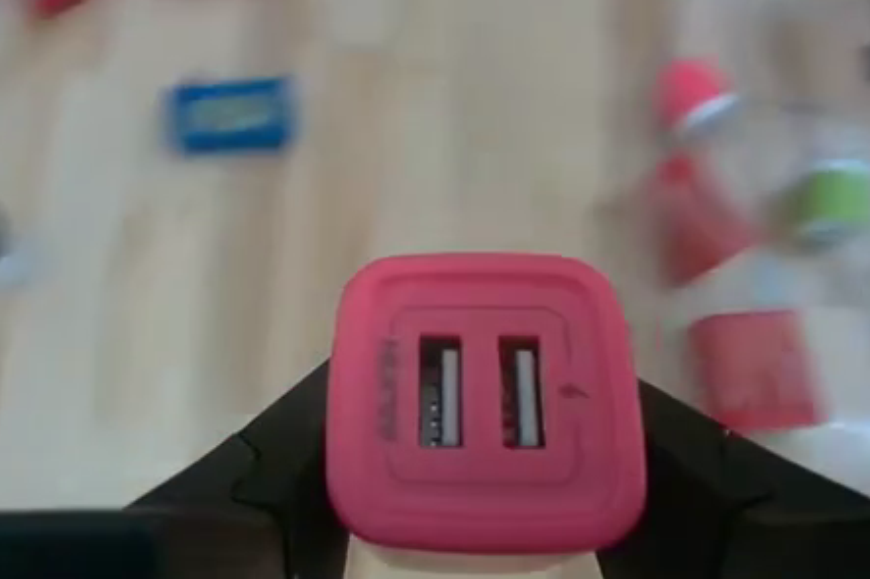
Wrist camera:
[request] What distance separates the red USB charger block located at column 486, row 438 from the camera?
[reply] About 6.8 centimeters
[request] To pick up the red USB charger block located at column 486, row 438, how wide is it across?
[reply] About 3.4 centimeters
